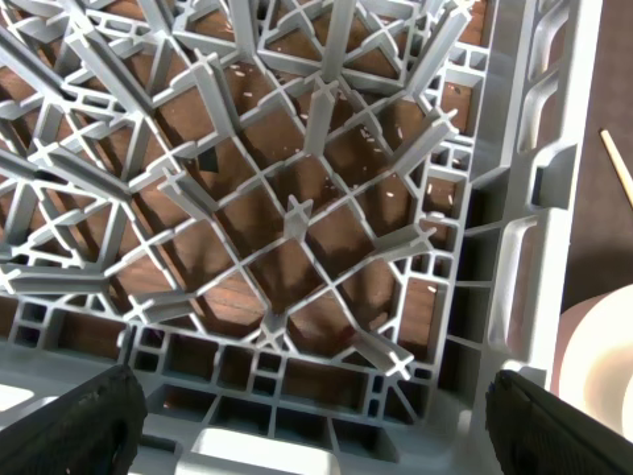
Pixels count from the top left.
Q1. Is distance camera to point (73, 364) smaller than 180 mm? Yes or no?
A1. no

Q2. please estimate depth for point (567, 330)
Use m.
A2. 0.229 m

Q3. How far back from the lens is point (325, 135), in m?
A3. 0.220 m

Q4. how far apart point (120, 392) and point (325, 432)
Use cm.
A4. 17.2 cm

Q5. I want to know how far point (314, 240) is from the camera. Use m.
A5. 0.263 m

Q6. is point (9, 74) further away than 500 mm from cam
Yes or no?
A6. no

